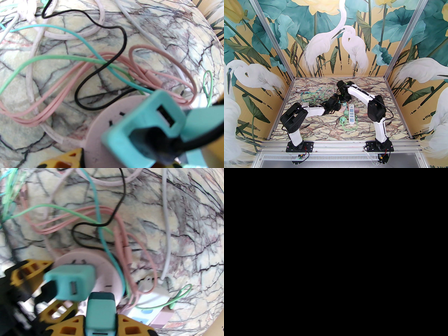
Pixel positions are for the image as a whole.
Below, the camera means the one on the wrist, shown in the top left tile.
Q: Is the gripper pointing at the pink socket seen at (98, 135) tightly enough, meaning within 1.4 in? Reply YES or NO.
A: YES
